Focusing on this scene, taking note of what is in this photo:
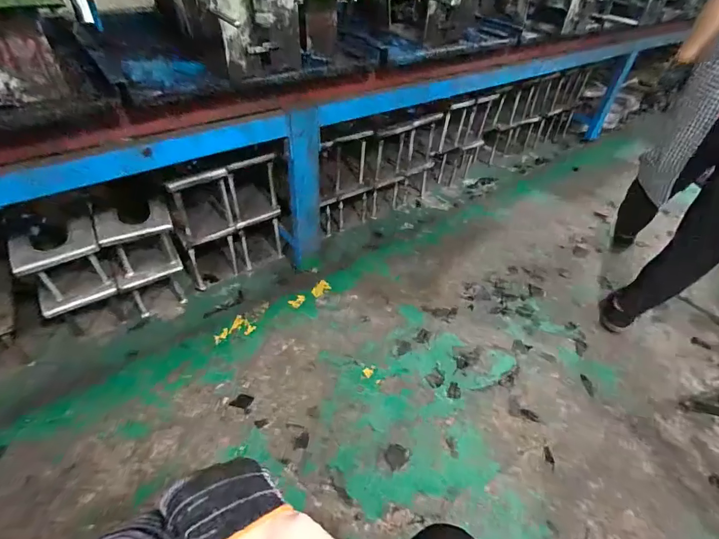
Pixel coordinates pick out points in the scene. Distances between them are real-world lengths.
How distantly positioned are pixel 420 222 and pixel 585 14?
98.9 cm

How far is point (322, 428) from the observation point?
971 mm

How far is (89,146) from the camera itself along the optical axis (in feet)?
2.48

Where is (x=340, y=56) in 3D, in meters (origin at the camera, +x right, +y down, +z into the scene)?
(-0.045, -0.540, 0.939)

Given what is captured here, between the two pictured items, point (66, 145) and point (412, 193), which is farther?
point (412, 193)

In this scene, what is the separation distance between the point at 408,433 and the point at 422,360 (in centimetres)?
21.6

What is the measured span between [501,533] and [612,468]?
0.34 m

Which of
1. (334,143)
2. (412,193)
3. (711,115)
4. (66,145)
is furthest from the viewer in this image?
(412,193)

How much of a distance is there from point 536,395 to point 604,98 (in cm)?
210.5

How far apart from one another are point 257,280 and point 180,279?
0.24 m

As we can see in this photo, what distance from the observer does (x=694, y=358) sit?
3.893 ft

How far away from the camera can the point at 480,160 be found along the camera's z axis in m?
2.02

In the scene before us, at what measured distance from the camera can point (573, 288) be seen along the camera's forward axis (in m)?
1.41

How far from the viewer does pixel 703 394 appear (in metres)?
1.06

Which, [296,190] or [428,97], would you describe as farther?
[428,97]

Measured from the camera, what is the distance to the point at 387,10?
3.715 ft

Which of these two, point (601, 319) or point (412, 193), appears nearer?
point (601, 319)

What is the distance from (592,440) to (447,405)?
1.209ft

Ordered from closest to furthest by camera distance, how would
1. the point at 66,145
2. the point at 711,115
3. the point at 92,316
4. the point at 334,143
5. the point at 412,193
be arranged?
the point at 66,145 → the point at 711,115 → the point at 92,316 → the point at 334,143 → the point at 412,193

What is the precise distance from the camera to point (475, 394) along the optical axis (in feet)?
3.44

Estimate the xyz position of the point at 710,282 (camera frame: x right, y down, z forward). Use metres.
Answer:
(1.428, 0.051, 1.503)

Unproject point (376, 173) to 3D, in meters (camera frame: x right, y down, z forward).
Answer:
(0.070, -0.371, 1.448)

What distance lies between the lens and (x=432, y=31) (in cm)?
106.4
